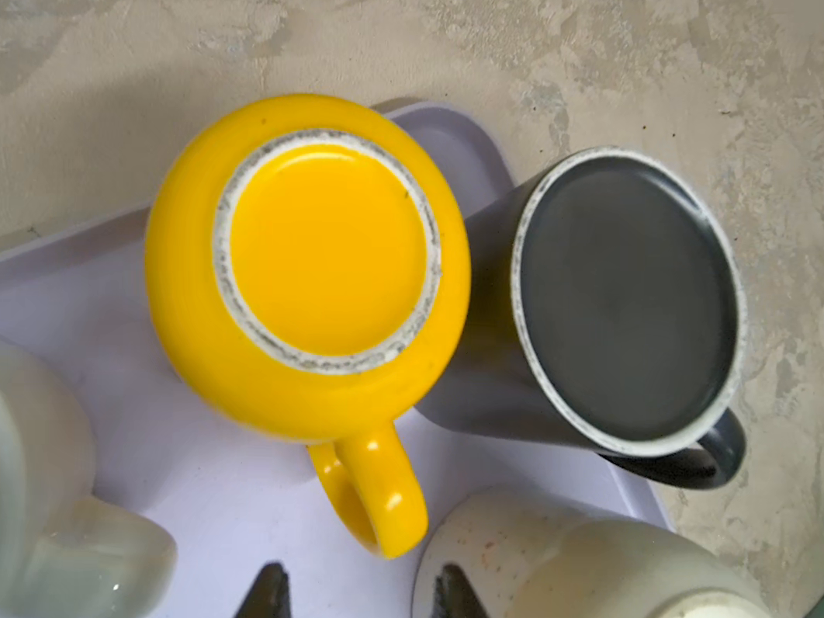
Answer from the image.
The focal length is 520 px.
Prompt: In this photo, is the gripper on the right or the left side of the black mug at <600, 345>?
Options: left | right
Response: left

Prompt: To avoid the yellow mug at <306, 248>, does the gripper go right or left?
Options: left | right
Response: right

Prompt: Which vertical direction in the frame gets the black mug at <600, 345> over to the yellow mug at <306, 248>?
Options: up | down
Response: up

